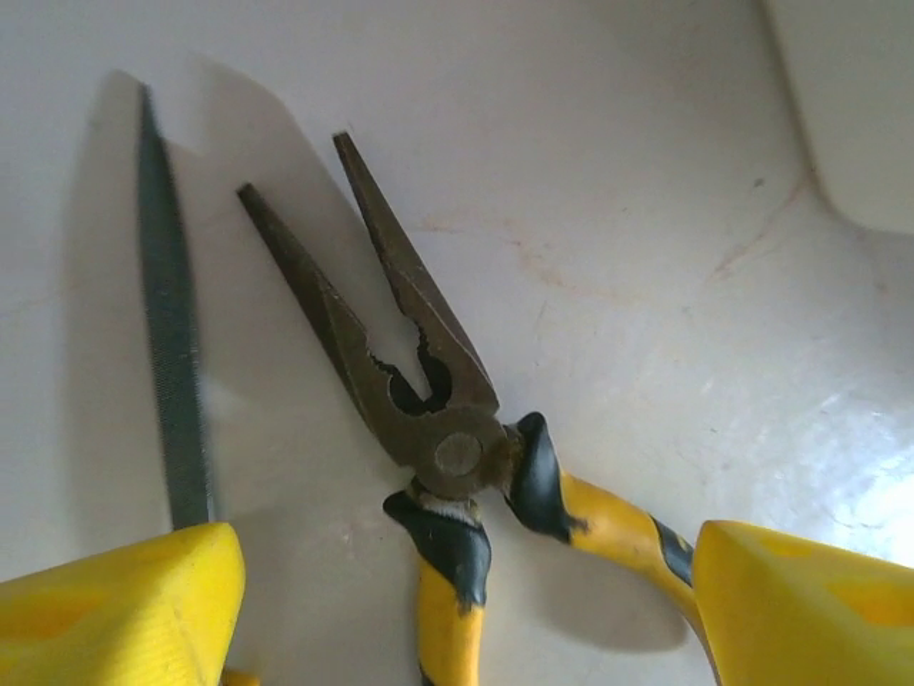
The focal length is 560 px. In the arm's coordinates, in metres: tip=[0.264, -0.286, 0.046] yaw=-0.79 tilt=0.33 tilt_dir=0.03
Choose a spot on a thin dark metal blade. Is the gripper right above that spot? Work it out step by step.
Thin dark metal blade: at (169, 313)
Spot straight below the gripper: (449, 508)
Error right in the picture ≈ -0.048 m
Error up in the picture ≈ 0.039 m
Picture right, in the arm's axes = (cos(yaw), sin(yaw)) = (cos(-0.79), sin(-0.79)) = (0.704, -0.710)
Picture up, in the arm's axes = (-sin(yaw), cos(yaw)) = (0.710, 0.704)
Move = error right × picture right + error up × picture up = -0.048 × (0.704, -0.710) + 0.039 × (0.710, 0.704) = (-0.006, 0.062) m
Target = tip + move = (0.264, -0.286) + (-0.006, 0.062) = (0.258, -0.224) m
Distance to move = √((-0.006)² + 0.062²) = 0.062 m
Lined up (within 0.02 m)? 0.062 ≥ 0.02, so no
